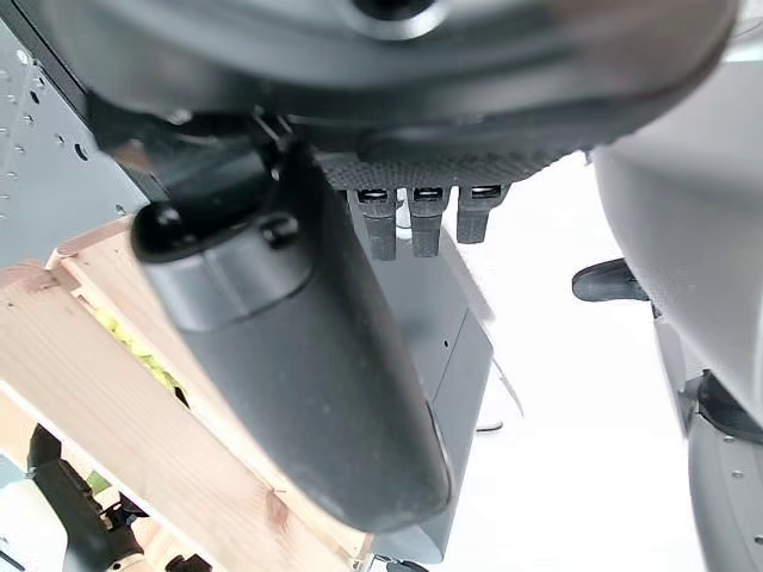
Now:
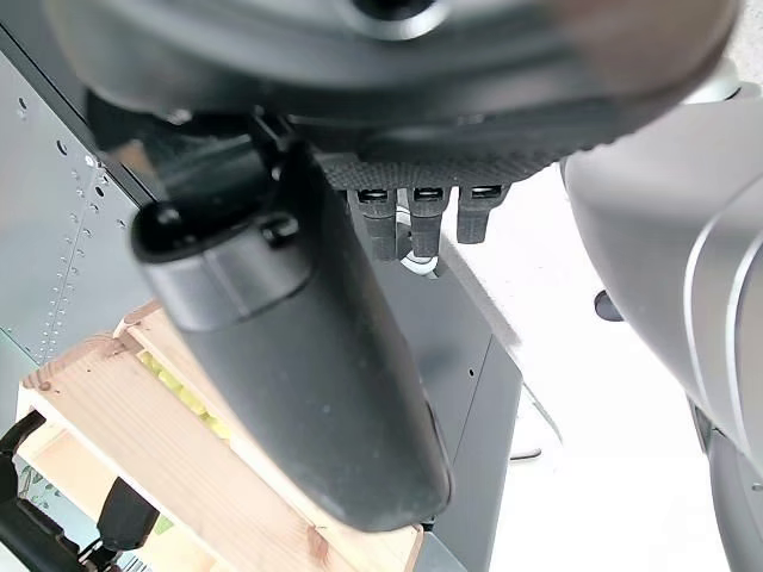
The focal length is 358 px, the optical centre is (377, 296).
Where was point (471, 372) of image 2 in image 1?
[446, 343]
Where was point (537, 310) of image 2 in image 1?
[515, 285]
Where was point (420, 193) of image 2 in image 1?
on the gripper
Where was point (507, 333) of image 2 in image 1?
[482, 307]
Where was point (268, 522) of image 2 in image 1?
[223, 485]
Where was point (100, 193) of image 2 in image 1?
[35, 99]
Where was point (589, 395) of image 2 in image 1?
[556, 372]
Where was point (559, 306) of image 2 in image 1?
[538, 282]
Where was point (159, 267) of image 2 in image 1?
on the gripper
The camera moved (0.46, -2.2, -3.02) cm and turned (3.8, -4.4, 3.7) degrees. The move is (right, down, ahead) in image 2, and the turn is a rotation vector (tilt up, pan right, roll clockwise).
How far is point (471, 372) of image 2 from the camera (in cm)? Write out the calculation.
In image 1: (446, 343)
Lens distortion: small
Without the rotation = (446, 343) rotated by (-3.8, 4.4, -3.7) degrees = (480, 363)
Shift in x = 480 - 471 = 9 px, too small to triangulate
Estimated depth ~ 61.2 cm
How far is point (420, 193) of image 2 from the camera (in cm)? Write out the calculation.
In image 1: it moves with the camera, so can't triangulate
Estimated depth ~ 14.3 cm
